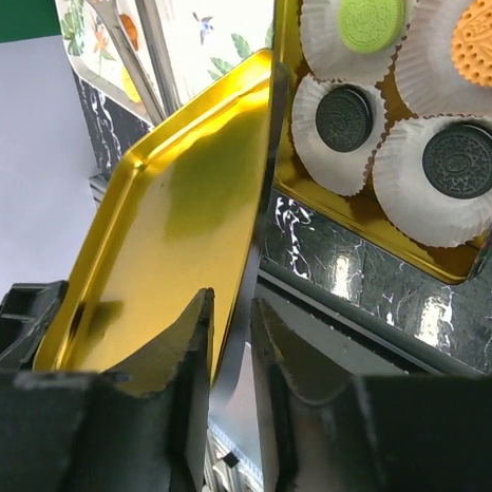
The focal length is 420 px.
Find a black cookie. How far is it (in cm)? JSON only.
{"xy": [465, 156], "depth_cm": 24.1}
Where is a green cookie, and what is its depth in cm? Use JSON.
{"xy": [373, 8], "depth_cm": 25.3}
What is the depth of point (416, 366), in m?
0.36
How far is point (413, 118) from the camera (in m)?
0.26
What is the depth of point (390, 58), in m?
0.25
